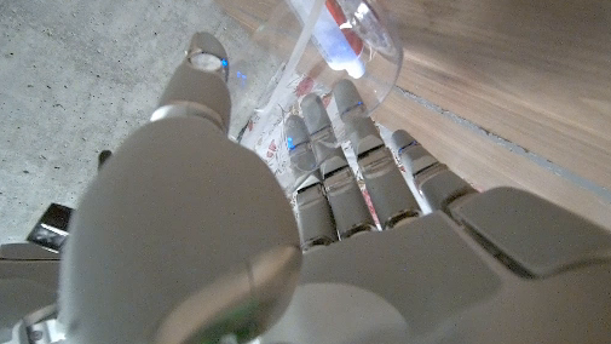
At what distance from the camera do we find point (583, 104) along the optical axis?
4.66 inches

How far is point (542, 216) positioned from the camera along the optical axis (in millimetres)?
63

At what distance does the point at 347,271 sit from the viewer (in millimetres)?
64

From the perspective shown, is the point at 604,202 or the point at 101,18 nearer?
the point at 604,202

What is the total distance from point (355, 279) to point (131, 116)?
840mm

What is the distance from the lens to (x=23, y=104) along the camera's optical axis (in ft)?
1.980

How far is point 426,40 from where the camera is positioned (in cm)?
16.2

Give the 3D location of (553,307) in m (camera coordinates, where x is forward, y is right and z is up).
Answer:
(0.048, 0.045, -0.023)

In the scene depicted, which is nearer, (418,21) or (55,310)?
(418,21)

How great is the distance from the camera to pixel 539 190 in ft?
0.828

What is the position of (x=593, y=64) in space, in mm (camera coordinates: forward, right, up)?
(97, 107, 37)

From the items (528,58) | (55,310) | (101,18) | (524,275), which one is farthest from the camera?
(101,18)

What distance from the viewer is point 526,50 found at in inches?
4.47

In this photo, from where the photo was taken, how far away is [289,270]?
0.051 metres

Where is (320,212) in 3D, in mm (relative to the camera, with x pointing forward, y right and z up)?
(117, 6, -16)

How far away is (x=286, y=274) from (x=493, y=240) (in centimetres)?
5.0

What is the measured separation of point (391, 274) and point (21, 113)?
0.858 meters

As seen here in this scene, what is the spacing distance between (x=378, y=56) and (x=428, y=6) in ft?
0.129

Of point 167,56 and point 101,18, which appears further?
point 167,56

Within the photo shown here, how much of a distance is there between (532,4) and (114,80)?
81.2 centimetres

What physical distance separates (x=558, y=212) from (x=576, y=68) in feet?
0.256

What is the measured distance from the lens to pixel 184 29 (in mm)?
698

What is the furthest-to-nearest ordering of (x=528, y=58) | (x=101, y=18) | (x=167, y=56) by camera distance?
(x=167, y=56) > (x=101, y=18) > (x=528, y=58)
